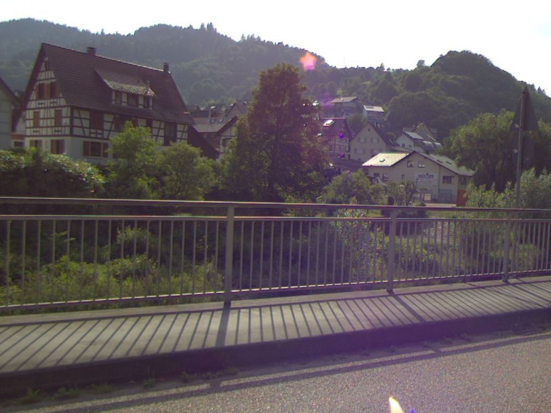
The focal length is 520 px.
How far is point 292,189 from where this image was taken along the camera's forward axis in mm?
40002

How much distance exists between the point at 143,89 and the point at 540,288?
5407cm

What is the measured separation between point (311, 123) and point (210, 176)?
8.87m

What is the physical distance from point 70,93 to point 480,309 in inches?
2023

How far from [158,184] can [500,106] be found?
53.2m

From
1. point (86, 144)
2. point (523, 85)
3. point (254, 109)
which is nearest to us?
point (523, 85)

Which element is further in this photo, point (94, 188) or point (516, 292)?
point (94, 188)

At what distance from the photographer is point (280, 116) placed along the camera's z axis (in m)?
39.5

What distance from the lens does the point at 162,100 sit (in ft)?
196

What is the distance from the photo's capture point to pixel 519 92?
8412 mm

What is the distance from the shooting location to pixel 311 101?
40292 mm

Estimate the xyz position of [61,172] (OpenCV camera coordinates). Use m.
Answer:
(-12.88, -2.04, 34.47)

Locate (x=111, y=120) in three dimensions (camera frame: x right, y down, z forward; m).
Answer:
(-15.74, -8.10, 54.39)

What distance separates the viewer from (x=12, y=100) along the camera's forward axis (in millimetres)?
46960

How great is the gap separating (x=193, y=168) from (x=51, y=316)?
657 inches

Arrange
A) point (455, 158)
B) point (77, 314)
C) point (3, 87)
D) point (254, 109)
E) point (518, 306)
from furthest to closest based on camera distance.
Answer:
1. point (455, 158)
2. point (3, 87)
3. point (254, 109)
4. point (77, 314)
5. point (518, 306)

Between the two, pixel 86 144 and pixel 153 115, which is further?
pixel 153 115

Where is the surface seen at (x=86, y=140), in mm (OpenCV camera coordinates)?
(-17450, -5963, 52644)

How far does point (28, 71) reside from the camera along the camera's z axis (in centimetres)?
5512

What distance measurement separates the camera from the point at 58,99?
52.4 m

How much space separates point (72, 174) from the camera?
3490 centimetres

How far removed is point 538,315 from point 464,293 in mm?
1054

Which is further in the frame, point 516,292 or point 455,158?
point 455,158
